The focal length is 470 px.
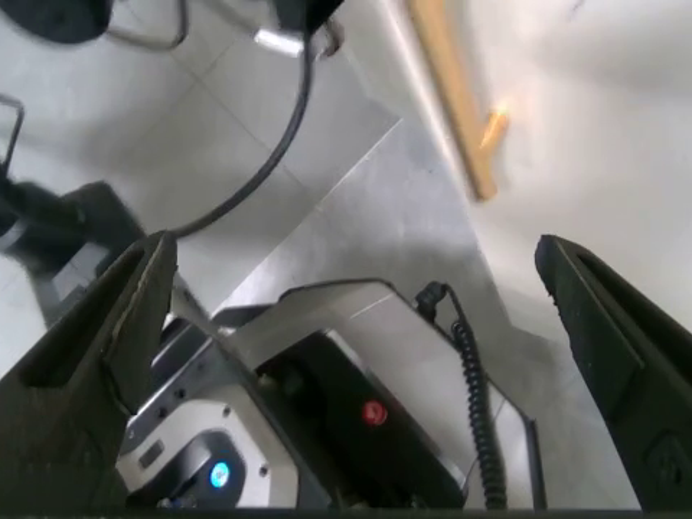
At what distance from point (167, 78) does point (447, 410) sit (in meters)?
0.57

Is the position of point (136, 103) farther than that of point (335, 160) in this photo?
No

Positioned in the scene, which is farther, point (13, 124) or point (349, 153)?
point (349, 153)

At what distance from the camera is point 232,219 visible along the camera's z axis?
912mm

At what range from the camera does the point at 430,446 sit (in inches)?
20.86

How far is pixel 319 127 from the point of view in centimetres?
88.1

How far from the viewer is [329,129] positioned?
0.91 metres

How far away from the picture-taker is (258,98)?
2.527 ft

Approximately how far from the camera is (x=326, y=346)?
0.61 meters

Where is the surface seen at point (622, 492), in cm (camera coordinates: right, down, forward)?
(37.2, 31.4, 65.1)

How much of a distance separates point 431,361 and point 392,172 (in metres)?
0.49

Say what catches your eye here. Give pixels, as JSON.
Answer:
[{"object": "slanted gold bar", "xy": [451, 94]}]

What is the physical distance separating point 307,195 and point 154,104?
38.5 centimetres

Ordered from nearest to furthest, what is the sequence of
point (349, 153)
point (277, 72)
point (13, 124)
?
point (13, 124) < point (277, 72) < point (349, 153)

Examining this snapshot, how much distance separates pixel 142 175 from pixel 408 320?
1.537ft

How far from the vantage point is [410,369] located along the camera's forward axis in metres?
0.57

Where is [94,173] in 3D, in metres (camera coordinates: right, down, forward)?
(-0.371, -0.127, 0.680)

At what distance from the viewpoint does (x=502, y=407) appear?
0.53 m
